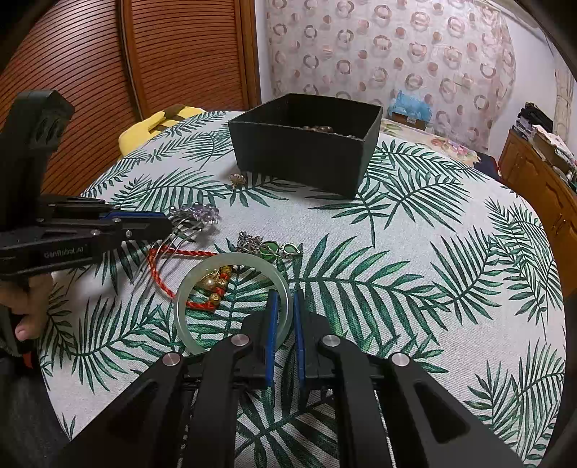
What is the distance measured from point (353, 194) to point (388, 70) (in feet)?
6.543

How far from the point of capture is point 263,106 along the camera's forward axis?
0.218 metres

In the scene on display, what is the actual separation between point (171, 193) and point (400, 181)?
243 mm

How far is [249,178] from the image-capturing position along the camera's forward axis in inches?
8.56

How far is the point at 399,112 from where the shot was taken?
4.806 ft

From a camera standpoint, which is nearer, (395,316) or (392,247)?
(395,316)

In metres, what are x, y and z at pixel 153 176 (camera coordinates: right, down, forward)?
(-0.173, -0.085, 0.241)

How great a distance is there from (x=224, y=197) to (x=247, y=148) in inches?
2.07

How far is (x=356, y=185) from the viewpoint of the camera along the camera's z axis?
176 millimetres

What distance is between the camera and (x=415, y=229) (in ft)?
0.531

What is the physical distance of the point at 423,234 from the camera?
158mm

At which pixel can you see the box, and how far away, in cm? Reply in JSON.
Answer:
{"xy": [299, 155], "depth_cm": 18.0}

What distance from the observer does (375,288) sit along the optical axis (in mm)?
132

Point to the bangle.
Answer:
(231, 302)

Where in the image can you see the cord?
(170, 266)

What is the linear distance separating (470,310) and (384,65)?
6.821ft

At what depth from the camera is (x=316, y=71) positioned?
1615mm

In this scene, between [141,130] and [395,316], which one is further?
[141,130]

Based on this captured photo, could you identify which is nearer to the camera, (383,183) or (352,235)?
(352,235)

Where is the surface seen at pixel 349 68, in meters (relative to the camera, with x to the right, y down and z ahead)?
(0.554, -1.542, 1.460)

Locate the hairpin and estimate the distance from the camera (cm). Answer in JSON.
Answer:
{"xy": [197, 212], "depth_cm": 16.7}
